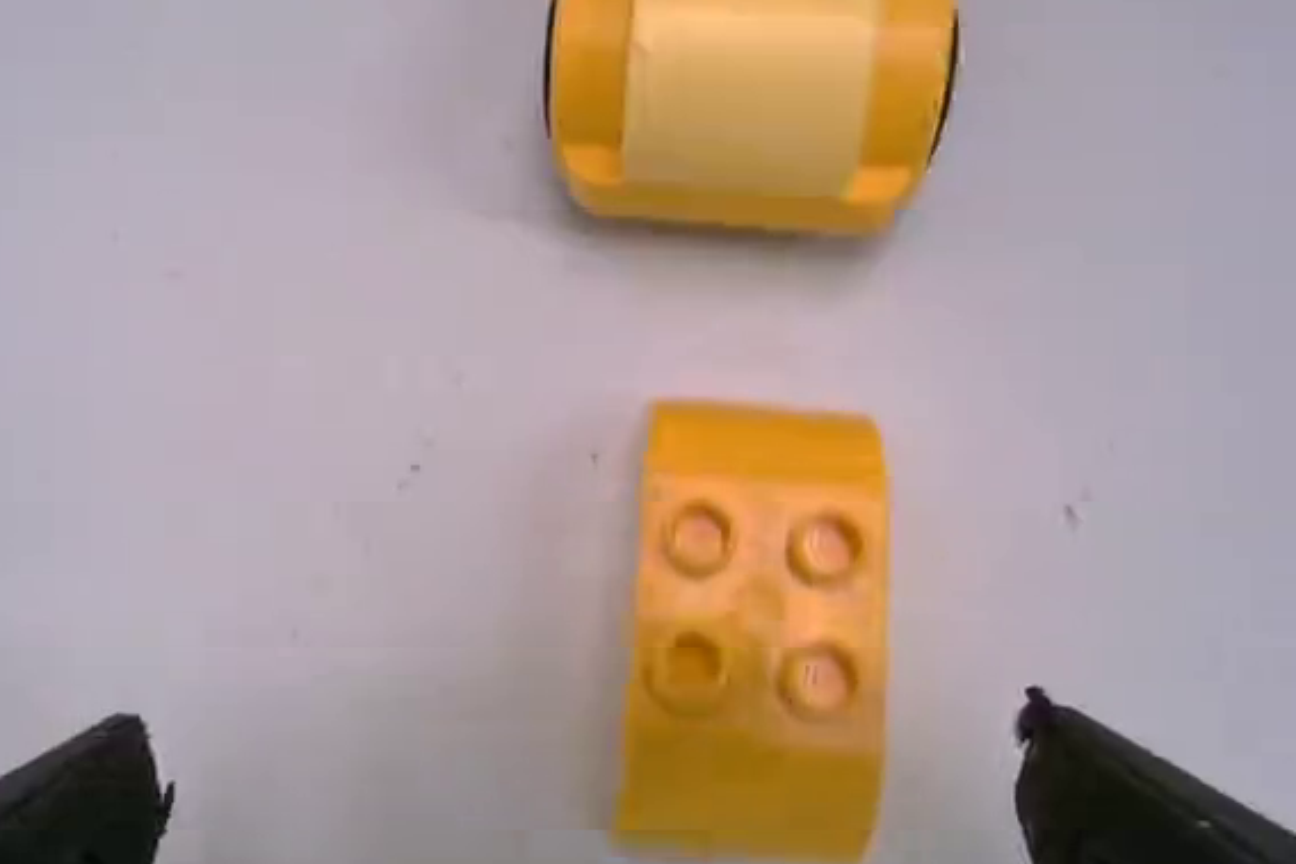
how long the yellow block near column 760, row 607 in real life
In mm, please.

59 millimeters

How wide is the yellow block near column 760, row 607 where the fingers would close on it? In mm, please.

31 millimeters

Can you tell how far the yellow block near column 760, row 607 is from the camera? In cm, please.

11.0 centimeters

